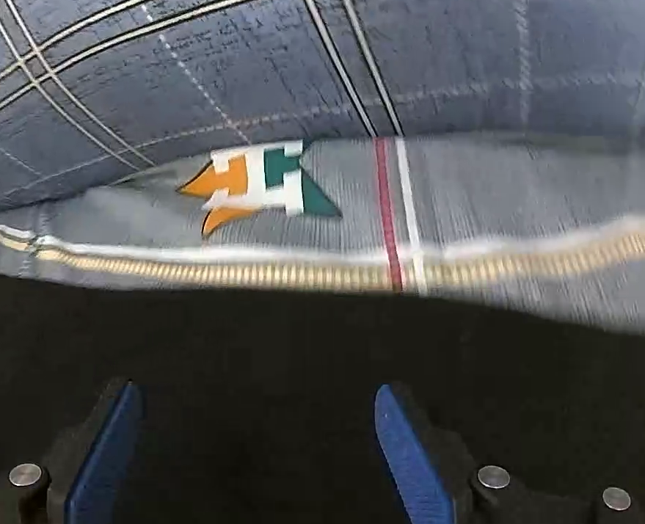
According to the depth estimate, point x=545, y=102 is 20.5cm from the camera.
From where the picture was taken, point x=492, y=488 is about 7.2cm away.
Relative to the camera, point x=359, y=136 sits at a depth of 23.1cm.
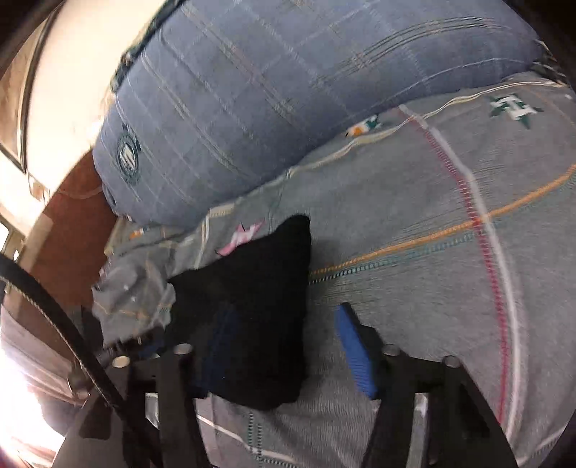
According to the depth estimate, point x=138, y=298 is 43.4cm from the camera.
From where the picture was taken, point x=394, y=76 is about 25.2cm away.
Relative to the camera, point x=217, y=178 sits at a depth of 43.9cm.
